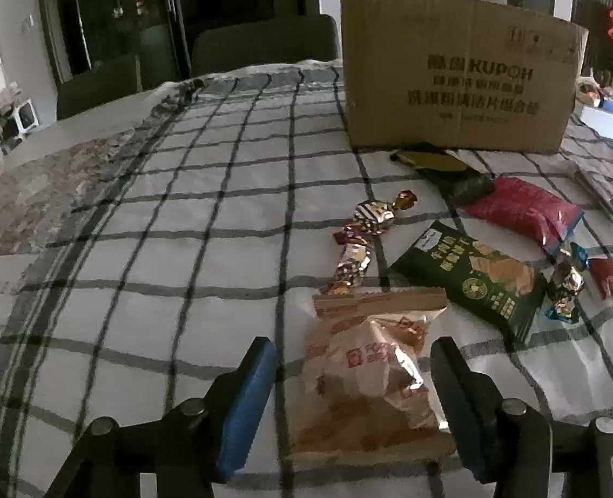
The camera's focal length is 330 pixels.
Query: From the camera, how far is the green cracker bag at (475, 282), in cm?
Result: It's 15.9 cm away.
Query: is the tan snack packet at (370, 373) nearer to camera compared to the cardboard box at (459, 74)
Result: Yep.
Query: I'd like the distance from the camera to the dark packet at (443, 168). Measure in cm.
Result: 23.6 cm.
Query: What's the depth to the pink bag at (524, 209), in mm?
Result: Around 184 mm.
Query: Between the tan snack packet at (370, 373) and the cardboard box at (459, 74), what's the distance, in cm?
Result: Just about 25.0 cm.
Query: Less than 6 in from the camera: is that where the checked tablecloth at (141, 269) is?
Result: Nope.
